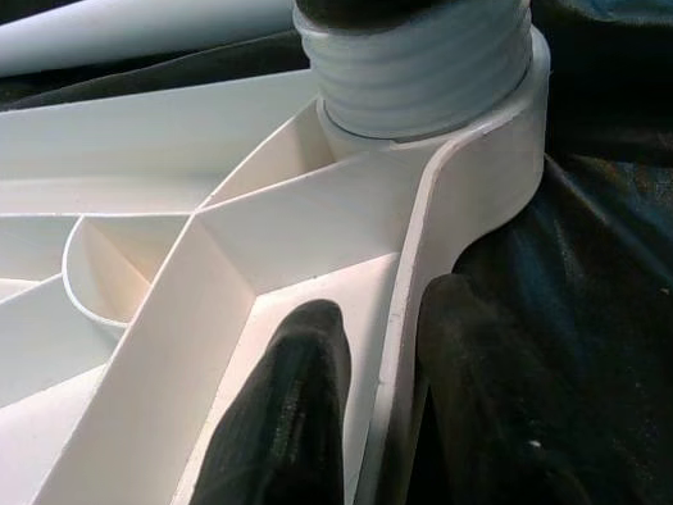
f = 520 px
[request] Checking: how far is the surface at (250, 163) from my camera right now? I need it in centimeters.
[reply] The depth is 15.7 centimeters.
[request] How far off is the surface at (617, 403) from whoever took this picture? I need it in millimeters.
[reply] Its depth is about 102 millimeters.
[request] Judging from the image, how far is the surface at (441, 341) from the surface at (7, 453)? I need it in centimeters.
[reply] Roughly 14.7 centimeters.
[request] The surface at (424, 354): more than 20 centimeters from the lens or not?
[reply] no
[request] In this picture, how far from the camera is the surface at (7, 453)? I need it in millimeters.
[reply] 158 millimeters.
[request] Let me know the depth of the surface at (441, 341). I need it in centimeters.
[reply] Somewhere near 8.1 centimeters.
